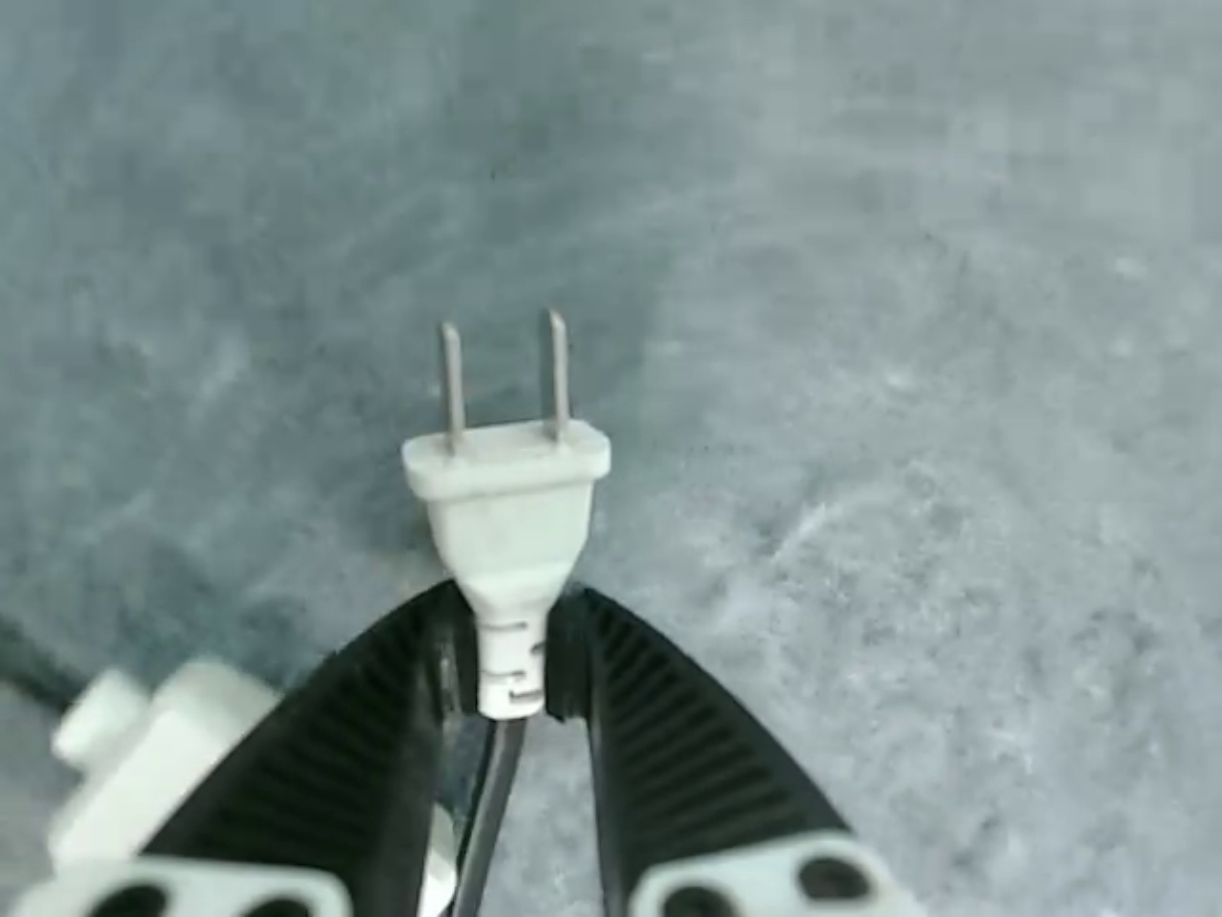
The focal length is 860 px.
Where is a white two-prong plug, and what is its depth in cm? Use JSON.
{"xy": [506, 469], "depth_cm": 11.1}
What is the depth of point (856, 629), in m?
0.157
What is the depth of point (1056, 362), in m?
0.153
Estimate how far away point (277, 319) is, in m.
0.147
